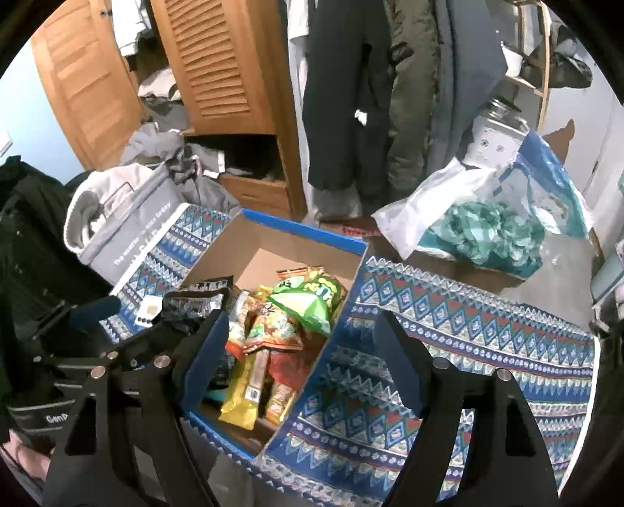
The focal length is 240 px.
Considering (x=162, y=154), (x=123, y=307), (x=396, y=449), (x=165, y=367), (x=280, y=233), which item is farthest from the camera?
(x=162, y=154)

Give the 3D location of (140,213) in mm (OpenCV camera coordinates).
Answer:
(-425, -102, 523)

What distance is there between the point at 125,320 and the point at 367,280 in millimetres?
525

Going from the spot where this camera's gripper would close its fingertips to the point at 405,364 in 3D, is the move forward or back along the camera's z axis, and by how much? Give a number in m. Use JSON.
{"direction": "back", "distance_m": 0.051}

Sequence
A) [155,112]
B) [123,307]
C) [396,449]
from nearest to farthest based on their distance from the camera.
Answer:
[396,449] < [123,307] < [155,112]

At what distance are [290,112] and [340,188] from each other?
31.8cm

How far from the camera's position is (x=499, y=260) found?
1.289 ft

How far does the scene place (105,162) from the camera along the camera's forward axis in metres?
0.801

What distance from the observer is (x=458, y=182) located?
1.431 ft

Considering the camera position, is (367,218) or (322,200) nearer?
(322,200)

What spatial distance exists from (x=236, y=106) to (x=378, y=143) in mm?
460

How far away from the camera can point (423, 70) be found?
29.5cm

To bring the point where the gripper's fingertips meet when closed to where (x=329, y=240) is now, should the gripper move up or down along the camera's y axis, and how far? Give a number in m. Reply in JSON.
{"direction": "up", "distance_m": 0.054}

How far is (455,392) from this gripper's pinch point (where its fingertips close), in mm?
88

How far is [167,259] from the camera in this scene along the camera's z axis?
0.515 meters

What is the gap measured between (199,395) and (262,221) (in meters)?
0.343

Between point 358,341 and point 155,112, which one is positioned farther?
point 155,112

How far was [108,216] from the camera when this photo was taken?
448 mm

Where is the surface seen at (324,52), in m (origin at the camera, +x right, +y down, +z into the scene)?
(0.048, -0.424, 0.380)

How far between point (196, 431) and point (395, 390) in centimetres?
31.1

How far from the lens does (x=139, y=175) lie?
1.777 feet

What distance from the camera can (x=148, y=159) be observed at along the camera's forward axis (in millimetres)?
643

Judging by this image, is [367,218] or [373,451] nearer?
[373,451]

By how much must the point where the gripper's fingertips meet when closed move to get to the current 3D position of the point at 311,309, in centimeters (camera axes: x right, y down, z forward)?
(0.9, 2.6, 12.7)

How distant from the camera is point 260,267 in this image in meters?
0.459

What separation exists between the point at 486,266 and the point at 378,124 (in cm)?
40.9

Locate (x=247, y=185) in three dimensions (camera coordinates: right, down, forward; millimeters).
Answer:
(-219, -272, 930)
